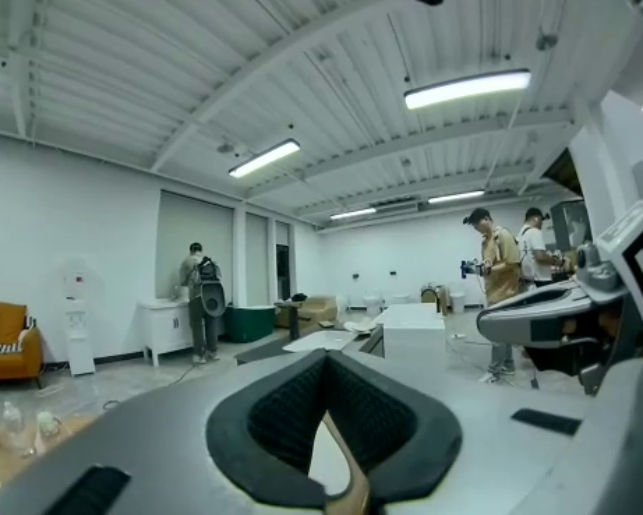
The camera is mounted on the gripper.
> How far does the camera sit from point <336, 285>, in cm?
592.4 cm.
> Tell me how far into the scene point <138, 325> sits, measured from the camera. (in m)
2.279 m.
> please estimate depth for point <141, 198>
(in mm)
2422 mm.
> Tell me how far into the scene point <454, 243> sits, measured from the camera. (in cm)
456.5 cm.
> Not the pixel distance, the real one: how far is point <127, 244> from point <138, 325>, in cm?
110.7 cm.
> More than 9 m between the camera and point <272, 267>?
No.
